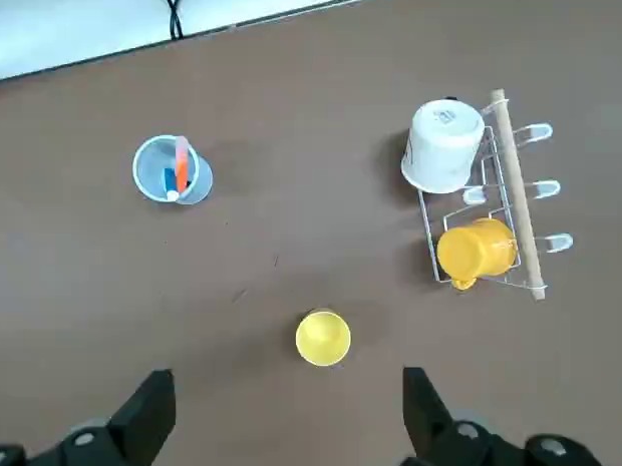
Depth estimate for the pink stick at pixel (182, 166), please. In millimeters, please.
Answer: 533 millimeters
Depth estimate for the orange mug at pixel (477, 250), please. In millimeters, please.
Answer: 457 millimeters
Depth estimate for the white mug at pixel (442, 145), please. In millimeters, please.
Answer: 457 millimeters
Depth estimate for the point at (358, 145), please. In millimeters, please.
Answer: 617 millimeters
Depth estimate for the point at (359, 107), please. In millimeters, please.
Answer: 617 millimeters
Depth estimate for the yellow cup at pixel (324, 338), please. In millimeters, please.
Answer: 580 millimeters
